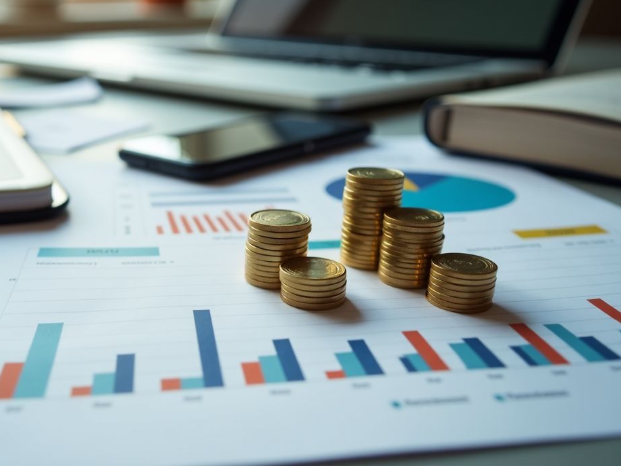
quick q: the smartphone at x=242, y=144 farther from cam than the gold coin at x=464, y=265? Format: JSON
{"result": true}

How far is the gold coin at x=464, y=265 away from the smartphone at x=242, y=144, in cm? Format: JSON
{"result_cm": 17.1}

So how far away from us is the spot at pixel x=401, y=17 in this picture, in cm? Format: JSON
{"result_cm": 71.9}

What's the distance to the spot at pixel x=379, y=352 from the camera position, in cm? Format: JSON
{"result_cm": 29.9}

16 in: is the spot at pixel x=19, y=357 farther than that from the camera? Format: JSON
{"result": false}

